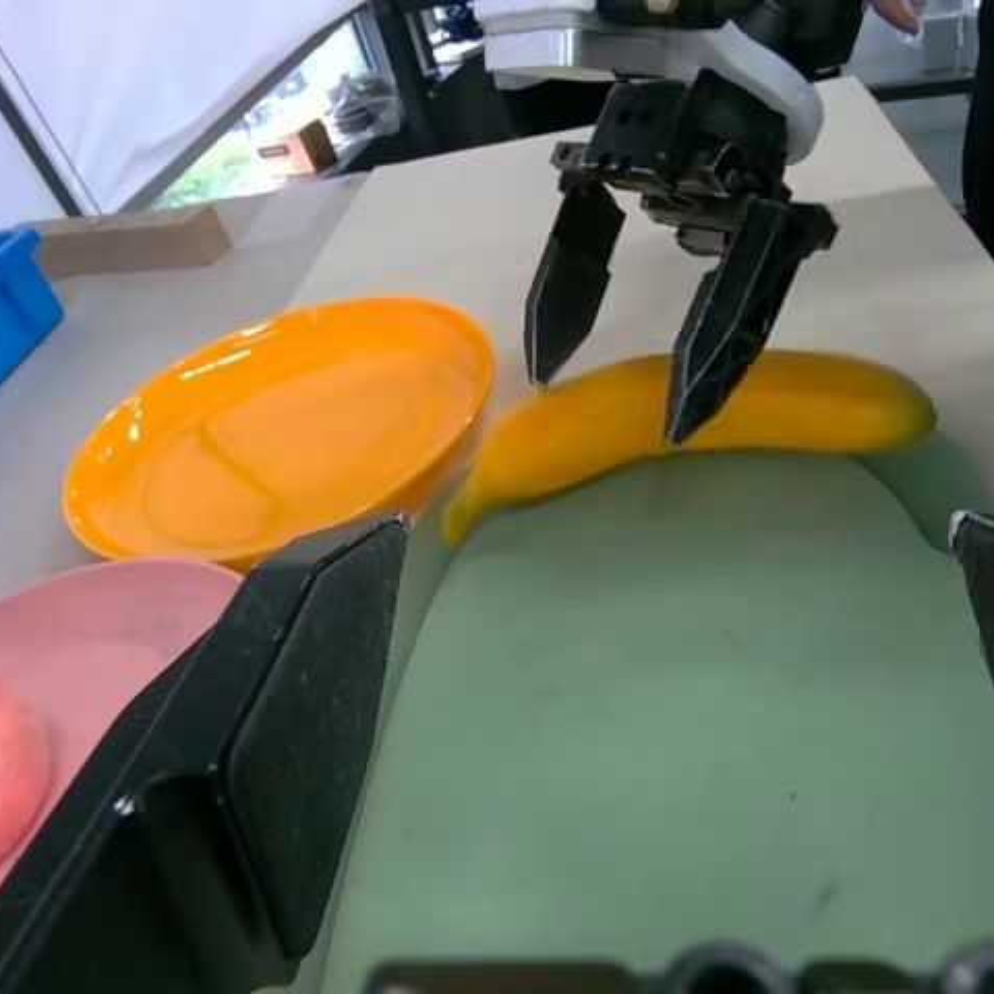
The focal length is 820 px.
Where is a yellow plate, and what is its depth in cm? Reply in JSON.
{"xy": [322, 415], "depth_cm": 39.7}
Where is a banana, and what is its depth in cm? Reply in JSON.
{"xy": [806, 402], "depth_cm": 27.8}
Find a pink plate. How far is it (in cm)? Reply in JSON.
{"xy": [92, 632], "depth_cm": 29.9}
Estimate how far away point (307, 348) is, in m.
0.442
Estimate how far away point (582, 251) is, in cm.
30.0
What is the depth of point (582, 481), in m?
0.314
